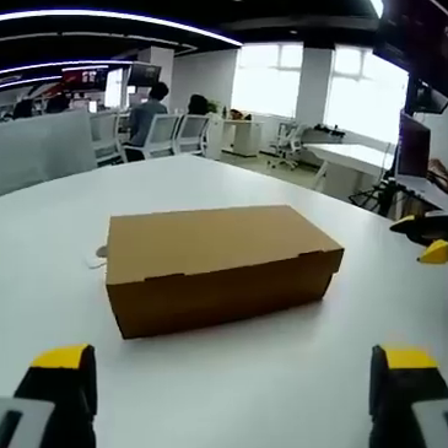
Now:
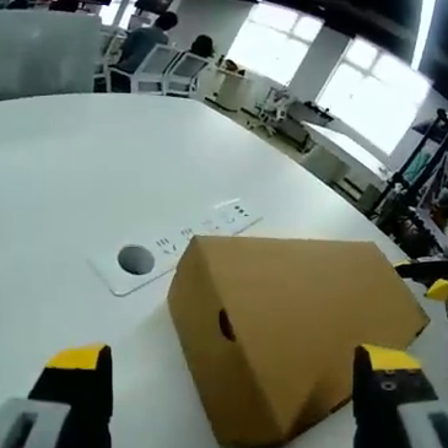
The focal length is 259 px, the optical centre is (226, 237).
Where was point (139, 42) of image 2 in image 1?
[141, 117]
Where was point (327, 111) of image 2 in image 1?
[336, 127]
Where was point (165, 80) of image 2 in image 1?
[174, 145]
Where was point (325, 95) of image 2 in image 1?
[330, 112]
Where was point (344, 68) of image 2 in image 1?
[337, 80]
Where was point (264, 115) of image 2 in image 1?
[281, 152]
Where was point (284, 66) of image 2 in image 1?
[284, 100]
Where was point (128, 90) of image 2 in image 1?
[145, 161]
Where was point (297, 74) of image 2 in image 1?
[299, 102]
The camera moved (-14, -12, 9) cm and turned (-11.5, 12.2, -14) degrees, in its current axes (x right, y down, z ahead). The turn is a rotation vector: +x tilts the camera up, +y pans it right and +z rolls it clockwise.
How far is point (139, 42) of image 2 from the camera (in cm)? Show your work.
Same point in image 1: (141, 117)
Lens distortion: too large to triangulate
Depth ≈ 181.3 cm
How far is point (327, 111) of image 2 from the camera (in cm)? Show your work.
Same point in image 1: (336, 127)
Lens distortion: too large to triangulate
Depth ≈ 420.8 cm
